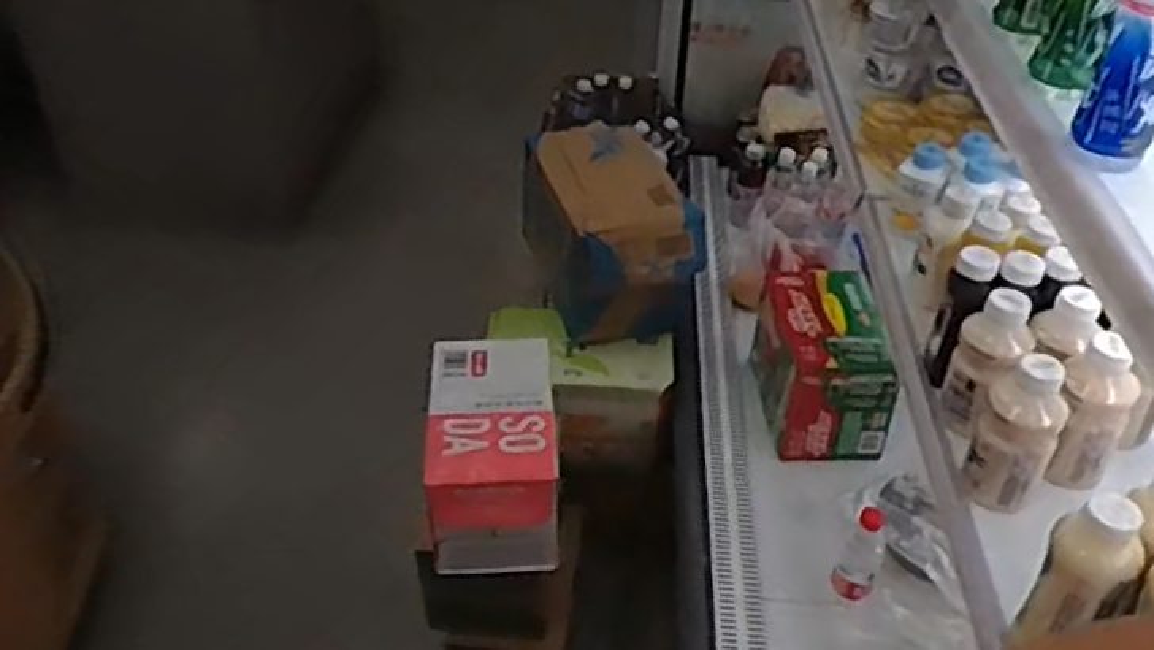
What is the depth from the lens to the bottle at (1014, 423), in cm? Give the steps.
Opposite edges: (1047, 355), (985, 509)
Actual span across the view ≈ 15.6 cm
Apparent span = sqrt((1047 - 985)^2 + (509 - 355)^2) = 166 px
Focal length ≈ 1010 px
Depth = focal length * actual span / apparent span = 1010 * 15.6 / 166 = 94.9 cm
